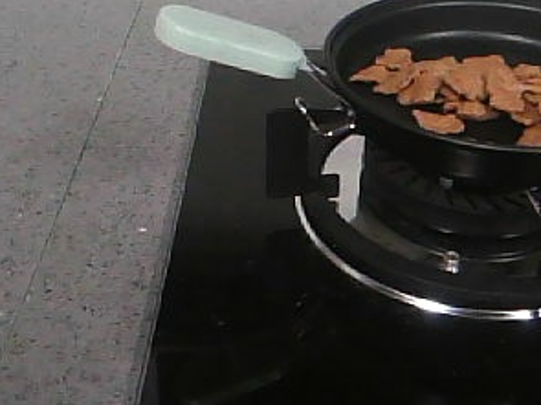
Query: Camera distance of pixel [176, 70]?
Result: 586 mm.
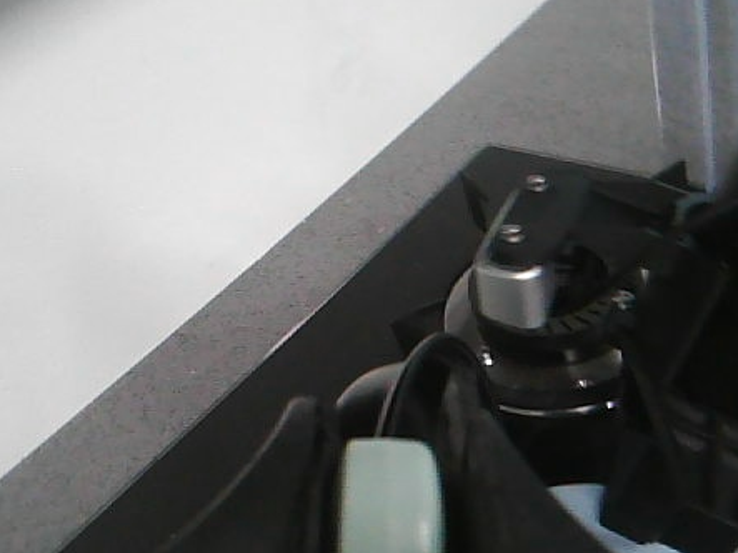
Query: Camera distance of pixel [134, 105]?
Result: 578 mm.
